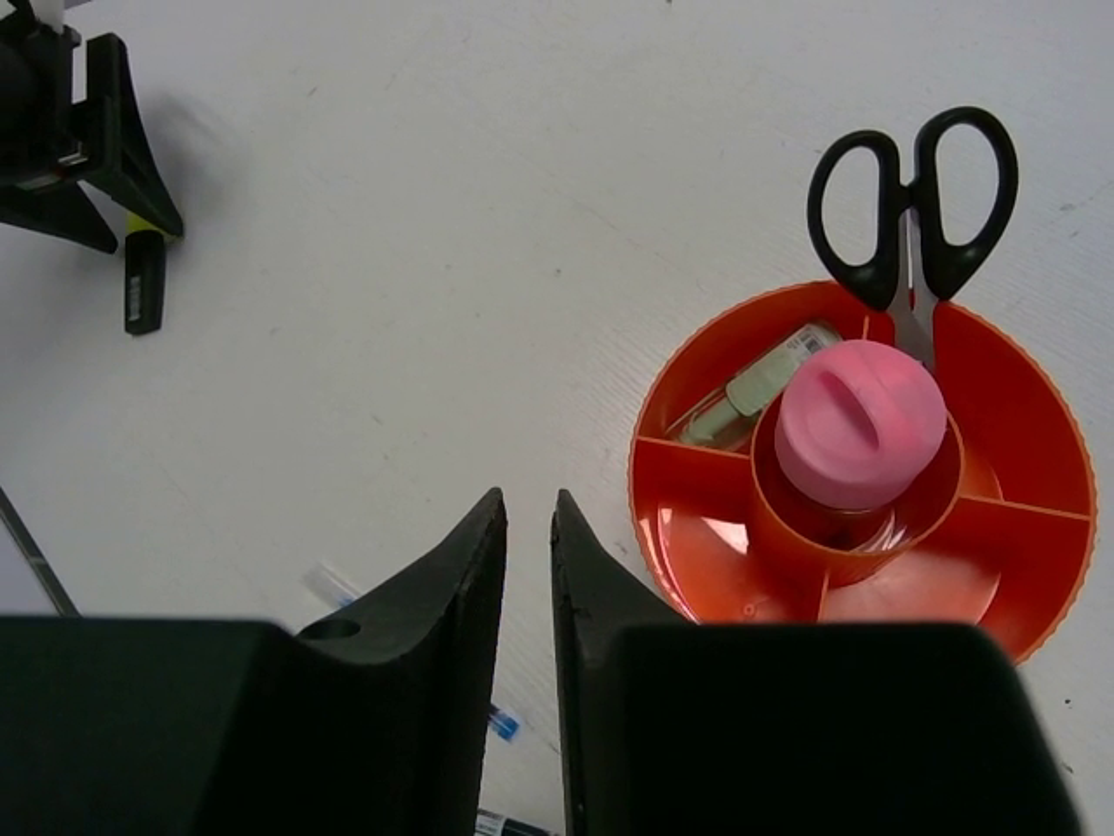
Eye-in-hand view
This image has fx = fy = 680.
Tell me how far into the scene the scissors seen at (914,256) sits, measured from the camera.
A. 23 inches
B. 37 inches
C. 15 inches
D. 9 inches
-> D
Would the pink cap seen at (860,427) go between two walls 4 inches apart?
A. No
B. Yes
-> B
